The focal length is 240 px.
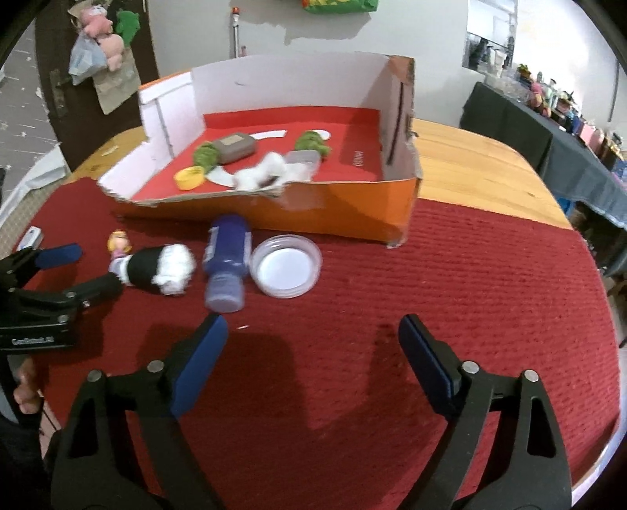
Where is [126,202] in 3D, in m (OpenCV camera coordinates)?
(-0.145, -0.037, 0.146)

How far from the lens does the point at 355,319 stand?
12.8 cm

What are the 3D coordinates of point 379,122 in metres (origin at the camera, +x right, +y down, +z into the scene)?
(0.085, -0.163, 0.270)

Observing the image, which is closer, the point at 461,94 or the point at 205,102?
the point at 205,102

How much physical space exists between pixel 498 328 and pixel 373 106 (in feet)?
0.896

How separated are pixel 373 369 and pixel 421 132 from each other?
1.098 feet

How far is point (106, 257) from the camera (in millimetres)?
162

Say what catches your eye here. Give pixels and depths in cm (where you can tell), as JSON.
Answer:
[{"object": "orange box", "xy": [353, 208], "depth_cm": 13.0}, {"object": "black roll", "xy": [157, 271], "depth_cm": 13.0}, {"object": "red cloth", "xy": [470, 275], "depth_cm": 14.1}, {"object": "clear lid", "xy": [286, 267]}, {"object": "blue bottle", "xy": [227, 259], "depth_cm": 12.9}]

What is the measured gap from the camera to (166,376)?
0.061 meters

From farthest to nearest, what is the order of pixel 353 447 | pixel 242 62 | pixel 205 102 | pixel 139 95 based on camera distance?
1. pixel 205 102
2. pixel 242 62
3. pixel 139 95
4. pixel 353 447

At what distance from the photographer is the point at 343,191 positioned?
0.119 metres

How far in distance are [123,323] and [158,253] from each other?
0.190 feet

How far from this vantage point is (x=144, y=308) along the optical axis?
0.433ft

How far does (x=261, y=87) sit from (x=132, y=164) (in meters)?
0.190

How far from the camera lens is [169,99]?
0.738 feet

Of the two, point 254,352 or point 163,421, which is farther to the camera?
point 254,352

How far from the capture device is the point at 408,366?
108 mm

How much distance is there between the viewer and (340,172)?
0.211 metres
